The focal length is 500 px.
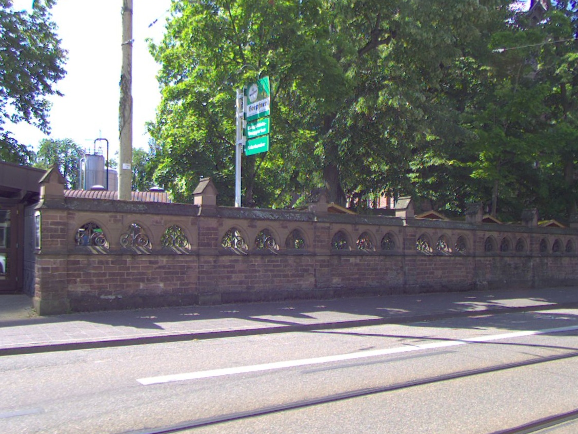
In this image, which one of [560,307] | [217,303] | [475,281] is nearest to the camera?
[217,303]

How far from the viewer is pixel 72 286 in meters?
9.70

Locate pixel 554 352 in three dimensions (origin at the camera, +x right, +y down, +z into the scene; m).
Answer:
(3.82, 1.90, 7.85)

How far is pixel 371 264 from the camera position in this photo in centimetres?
1510

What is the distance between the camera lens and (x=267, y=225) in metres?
12.9

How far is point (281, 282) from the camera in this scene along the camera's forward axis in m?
13.0

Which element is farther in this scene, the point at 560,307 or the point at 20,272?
the point at 560,307

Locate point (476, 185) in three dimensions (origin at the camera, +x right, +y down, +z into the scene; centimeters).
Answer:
(945, -151, 2756)

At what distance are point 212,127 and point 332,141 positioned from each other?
6684 millimetres

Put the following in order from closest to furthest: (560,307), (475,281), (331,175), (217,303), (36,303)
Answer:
(36,303)
(217,303)
(560,307)
(475,281)
(331,175)

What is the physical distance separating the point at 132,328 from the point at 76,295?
7.22ft

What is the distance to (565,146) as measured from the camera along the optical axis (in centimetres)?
2667

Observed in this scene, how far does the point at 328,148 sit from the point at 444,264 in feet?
20.1

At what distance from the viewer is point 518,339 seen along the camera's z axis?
29.0 ft

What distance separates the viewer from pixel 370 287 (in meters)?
15.0

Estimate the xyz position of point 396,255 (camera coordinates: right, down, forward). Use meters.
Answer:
(3.19, 1.12, 15.81)

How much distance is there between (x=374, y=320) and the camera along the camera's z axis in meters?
11.3

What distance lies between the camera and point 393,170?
2164cm

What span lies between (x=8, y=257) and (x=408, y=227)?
11.6m

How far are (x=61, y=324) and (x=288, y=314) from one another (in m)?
4.64

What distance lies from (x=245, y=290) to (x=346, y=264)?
3.46 metres

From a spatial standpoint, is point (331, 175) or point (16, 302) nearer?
point (16, 302)

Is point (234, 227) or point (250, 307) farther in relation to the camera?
point (234, 227)
